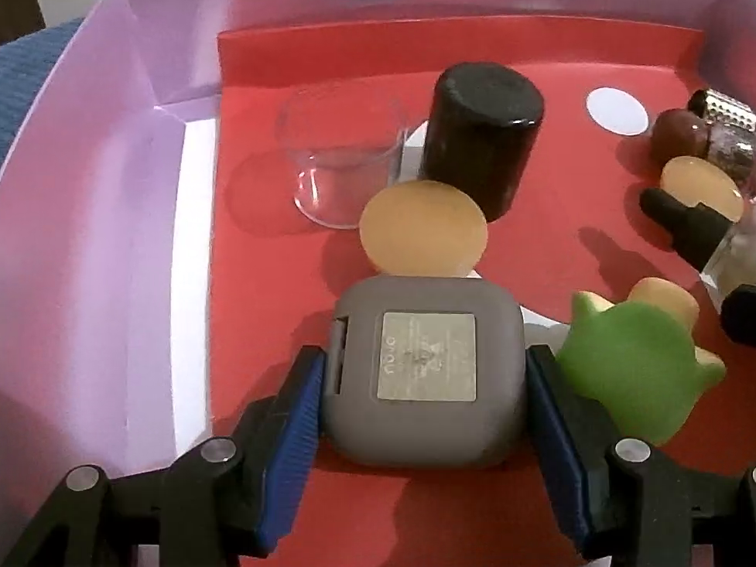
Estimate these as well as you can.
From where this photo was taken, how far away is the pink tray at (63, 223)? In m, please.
About 0.104 m from the camera.
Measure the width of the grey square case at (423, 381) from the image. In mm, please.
Maybe 46 mm.
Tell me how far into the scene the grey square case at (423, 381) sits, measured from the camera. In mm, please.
About 105 mm from the camera.
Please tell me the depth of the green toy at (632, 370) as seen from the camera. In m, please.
Estimated at 0.102 m.
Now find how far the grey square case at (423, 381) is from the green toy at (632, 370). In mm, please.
approx 49 mm
